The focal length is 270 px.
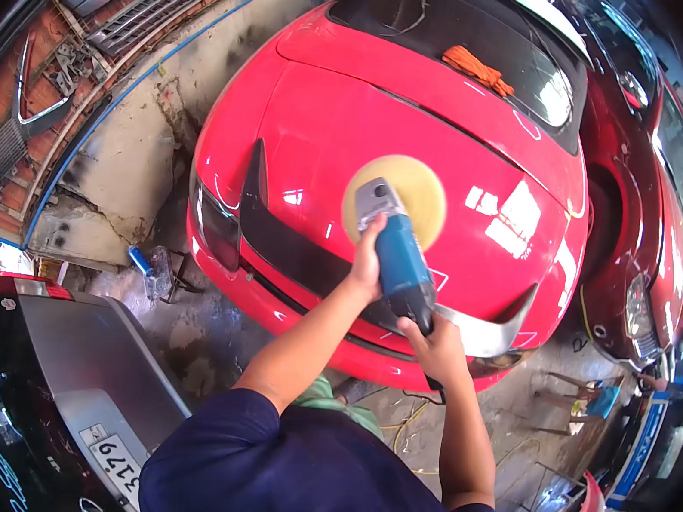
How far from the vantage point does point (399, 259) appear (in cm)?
41.5

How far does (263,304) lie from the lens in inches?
30.59

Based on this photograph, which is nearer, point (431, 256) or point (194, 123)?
point (431, 256)

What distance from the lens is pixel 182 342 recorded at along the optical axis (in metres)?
1.344

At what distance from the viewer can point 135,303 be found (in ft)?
4.410

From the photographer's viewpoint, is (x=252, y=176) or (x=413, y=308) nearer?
(x=413, y=308)

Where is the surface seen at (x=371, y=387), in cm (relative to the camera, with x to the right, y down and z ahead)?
(17.2, 72.6, 133.2)

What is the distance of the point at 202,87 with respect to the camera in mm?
1226

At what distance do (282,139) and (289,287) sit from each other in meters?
0.833

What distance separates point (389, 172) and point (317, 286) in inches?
12.02

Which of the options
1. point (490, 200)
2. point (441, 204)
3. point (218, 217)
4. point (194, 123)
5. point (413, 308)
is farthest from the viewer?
point (194, 123)

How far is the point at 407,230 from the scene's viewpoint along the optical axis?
42.8 centimetres

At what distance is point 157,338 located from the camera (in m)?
1.339

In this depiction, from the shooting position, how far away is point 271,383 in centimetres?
34.5

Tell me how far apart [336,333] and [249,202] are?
15.58 inches

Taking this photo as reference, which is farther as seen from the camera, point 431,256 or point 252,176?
point 431,256

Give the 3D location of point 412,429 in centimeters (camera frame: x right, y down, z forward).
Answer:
(44.2, 104.8, 132.1)

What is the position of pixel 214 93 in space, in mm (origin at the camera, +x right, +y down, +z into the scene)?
(-817, -1075, 1349)

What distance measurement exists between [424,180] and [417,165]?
0.034 m

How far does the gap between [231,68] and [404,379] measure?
2008 mm

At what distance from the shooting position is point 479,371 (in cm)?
78.7

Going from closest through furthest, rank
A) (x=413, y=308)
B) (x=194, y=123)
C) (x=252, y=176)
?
(x=413, y=308) → (x=252, y=176) → (x=194, y=123)

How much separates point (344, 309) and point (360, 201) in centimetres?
19.9
